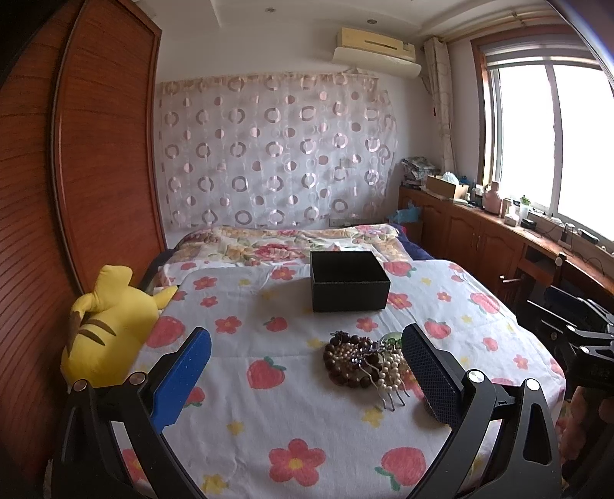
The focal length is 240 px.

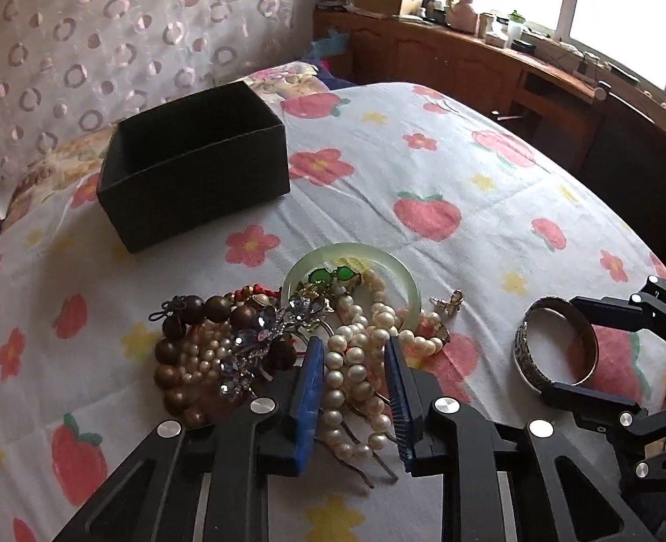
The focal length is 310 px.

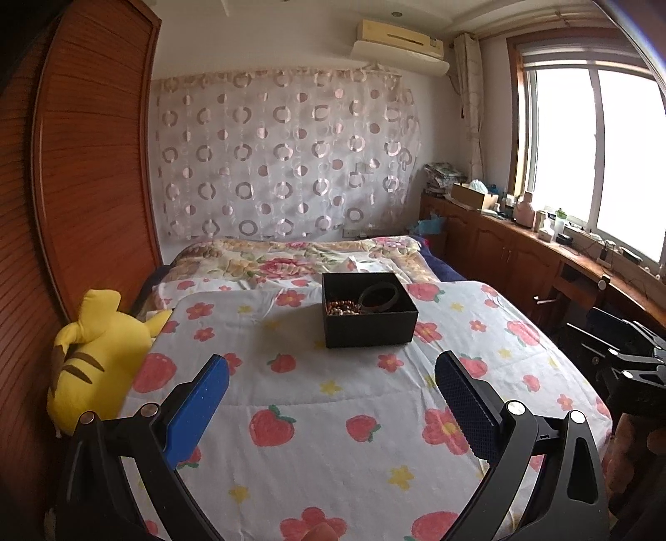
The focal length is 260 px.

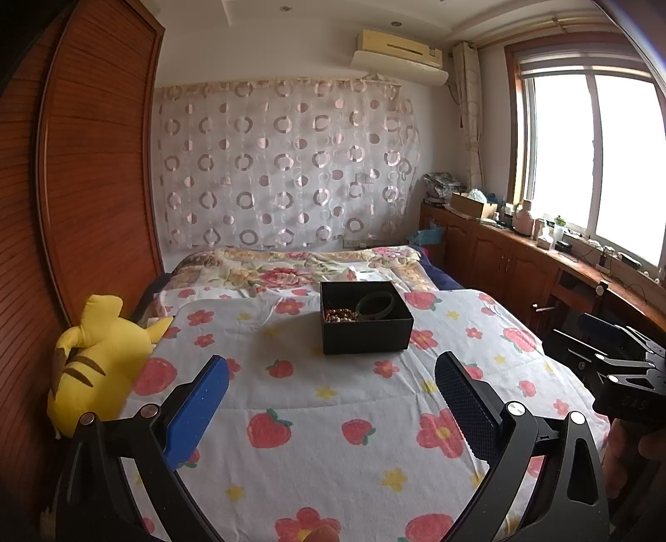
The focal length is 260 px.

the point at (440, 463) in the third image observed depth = 7.6 inches
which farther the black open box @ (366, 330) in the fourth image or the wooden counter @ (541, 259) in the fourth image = The wooden counter
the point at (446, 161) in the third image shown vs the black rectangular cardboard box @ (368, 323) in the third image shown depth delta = 70.3 inches
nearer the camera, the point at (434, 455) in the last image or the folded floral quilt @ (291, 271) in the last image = The point at (434, 455) in the last image
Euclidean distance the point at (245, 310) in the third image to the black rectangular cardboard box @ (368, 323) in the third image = 8.7 inches
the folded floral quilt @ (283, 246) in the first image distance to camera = 52.8 inches
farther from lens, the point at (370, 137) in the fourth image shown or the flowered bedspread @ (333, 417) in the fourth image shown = The point at (370, 137) in the fourth image shown
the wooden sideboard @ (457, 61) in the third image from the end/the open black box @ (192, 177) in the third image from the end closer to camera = The open black box
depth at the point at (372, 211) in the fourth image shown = 86.6 inches
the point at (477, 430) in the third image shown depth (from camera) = 2.6 inches
